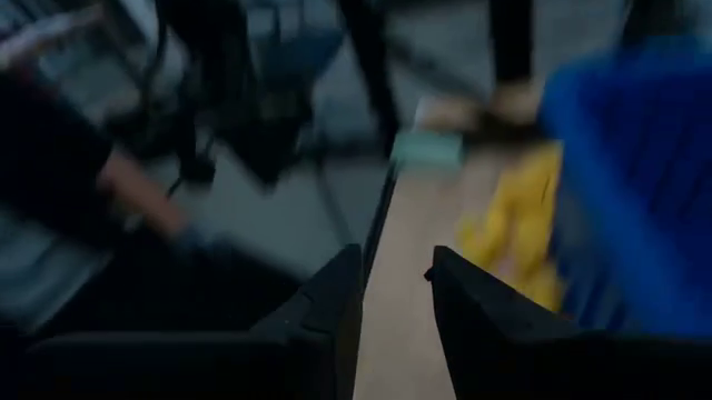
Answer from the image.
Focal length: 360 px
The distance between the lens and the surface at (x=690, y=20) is 42.1 centimeters.
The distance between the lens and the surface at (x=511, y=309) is 6.7 centimeters.
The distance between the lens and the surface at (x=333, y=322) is 6.3 centimeters.
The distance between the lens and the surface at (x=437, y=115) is 72.2 centimeters.
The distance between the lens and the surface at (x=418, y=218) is 56.7 centimeters.
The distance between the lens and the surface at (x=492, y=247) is 46.3 centimeters.
